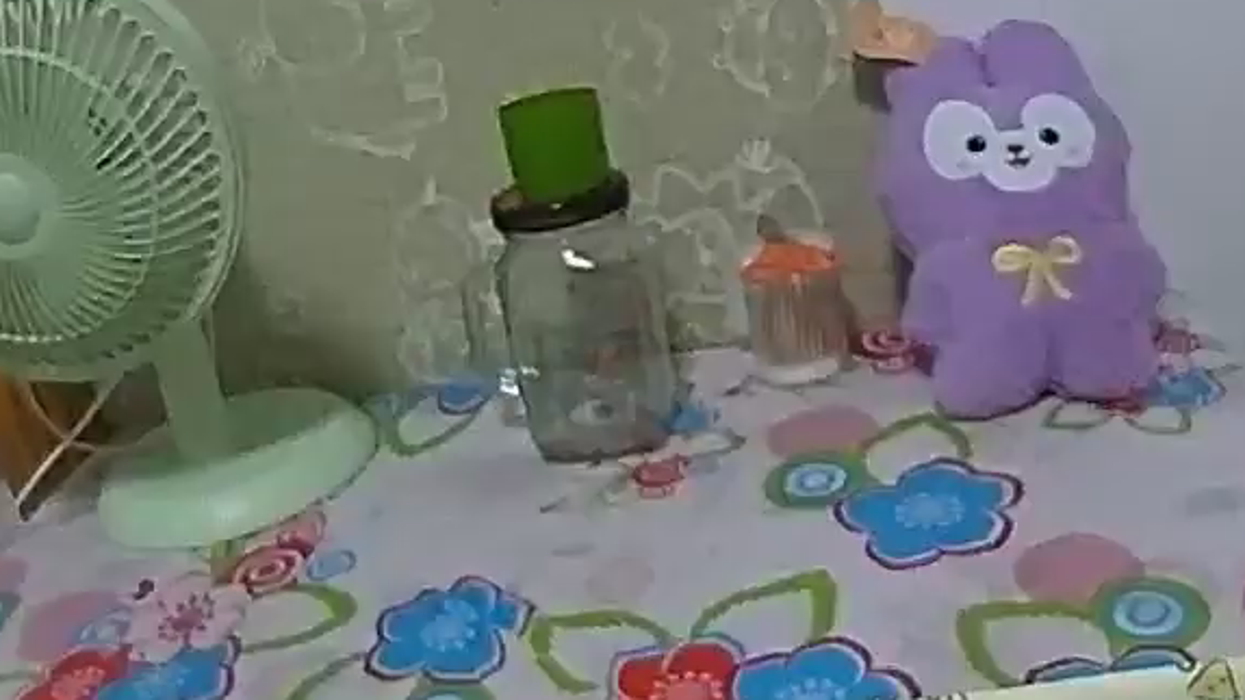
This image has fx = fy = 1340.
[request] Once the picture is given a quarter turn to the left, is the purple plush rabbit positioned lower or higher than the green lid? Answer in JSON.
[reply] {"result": "higher"}
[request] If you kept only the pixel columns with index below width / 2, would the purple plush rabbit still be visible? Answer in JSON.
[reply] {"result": "no"}
